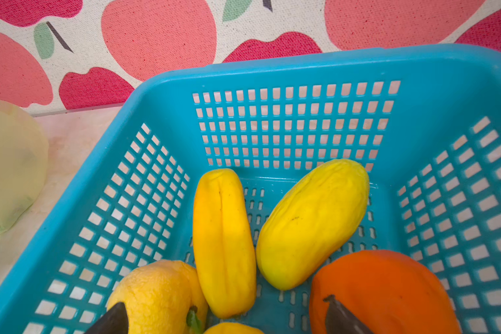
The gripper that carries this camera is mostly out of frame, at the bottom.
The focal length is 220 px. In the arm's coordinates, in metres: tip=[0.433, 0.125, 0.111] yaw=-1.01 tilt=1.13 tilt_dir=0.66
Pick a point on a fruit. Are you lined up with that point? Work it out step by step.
Fruit: at (313, 221)
Going straight down, the gripper lands at: (238, 327)
Offset right in the picture ≈ 0.055 m
Offset up in the picture ≈ 0.055 m
Picture right, in the arm's axes = (cos(yaw), sin(yaw)) = (cos(-1.01), sin(-1.01)) = (0.532, -0.847)
Picture up, in the arm's axes = (-sin(yaw), cos(yaw)) = (0.847, 0.532)
Move = offset right × picture right + offset up × picture up = 0.055 × (0.532, -0.847) + 0.055 × (0.847, 0.532) = (0.076, -0.017) m
New position = tip + move = (0.433, 0.125) + (0.076, -0.017) = (0.509, 0.108) m
Length of the move = √(0.076² + (-0.017)²) = 0.078 m
Lined up (within 0.02 m)? 0.078 ≥ 0.02, so no
